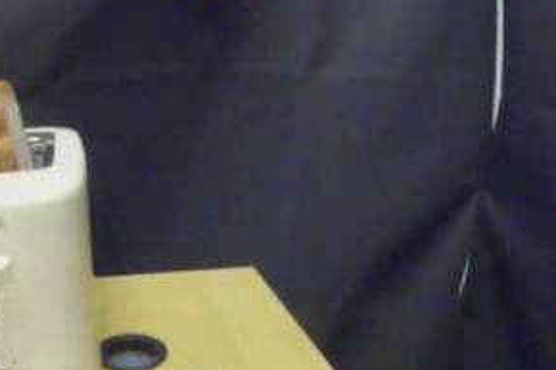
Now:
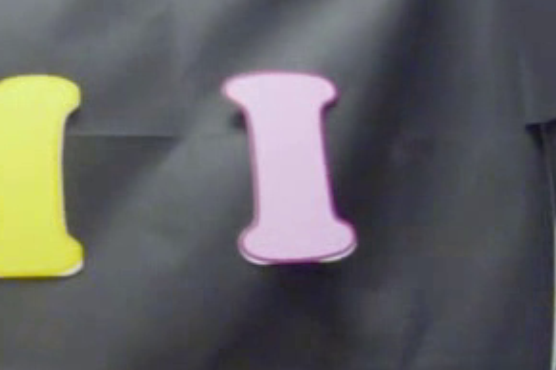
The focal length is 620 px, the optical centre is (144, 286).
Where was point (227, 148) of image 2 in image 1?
out of view
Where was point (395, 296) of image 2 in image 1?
out of view
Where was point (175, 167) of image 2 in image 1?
out of view
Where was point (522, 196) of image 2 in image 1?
out of view
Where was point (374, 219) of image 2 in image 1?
out of view
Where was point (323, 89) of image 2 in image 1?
out of view
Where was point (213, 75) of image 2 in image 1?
out of view
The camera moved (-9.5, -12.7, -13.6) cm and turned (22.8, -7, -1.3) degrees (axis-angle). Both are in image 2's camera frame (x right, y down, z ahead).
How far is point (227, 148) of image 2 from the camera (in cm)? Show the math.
In image 1: out of view, so can't triangulate
Estimated depth: about 79.9 cm
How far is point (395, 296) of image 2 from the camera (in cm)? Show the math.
In image 1: out of view, so can't triangulate
Estimated depth: about 81.0 cm
